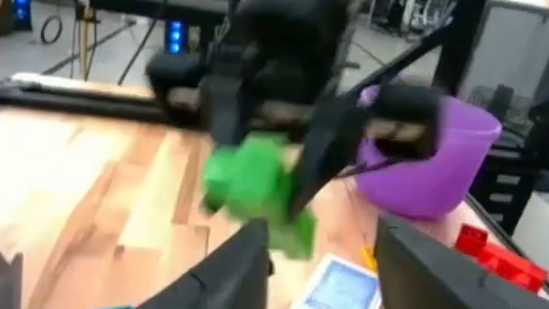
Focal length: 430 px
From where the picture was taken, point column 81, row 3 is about 46.8 inches away.
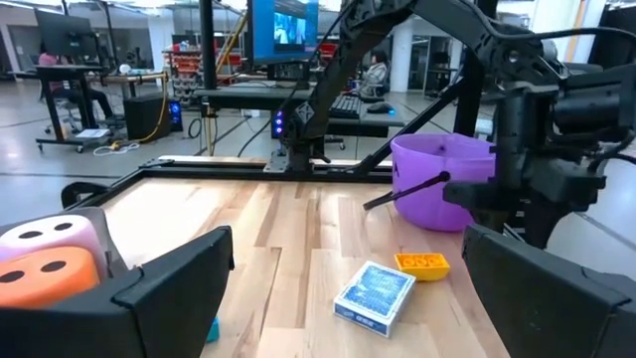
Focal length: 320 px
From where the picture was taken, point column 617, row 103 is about 12.4 inches away.
